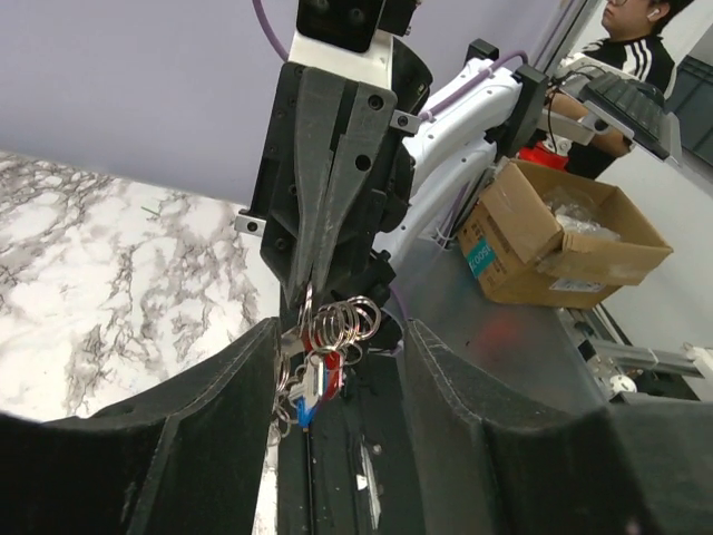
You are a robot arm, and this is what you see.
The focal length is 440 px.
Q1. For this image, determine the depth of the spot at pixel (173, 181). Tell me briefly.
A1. Roughly 75.4 cm from the viewpoint.

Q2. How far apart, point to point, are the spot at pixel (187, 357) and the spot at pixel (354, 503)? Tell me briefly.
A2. About 24.5 cm.

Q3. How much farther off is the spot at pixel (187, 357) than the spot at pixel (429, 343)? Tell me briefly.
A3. Close to 38.6 cm.

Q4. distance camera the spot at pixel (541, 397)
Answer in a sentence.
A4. I'd estimate 66.2 cm.

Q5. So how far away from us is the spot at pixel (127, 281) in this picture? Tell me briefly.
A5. 54.9 cm, roughly.

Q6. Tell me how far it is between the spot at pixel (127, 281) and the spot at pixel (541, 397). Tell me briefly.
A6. Best guess: 61.0 cm.

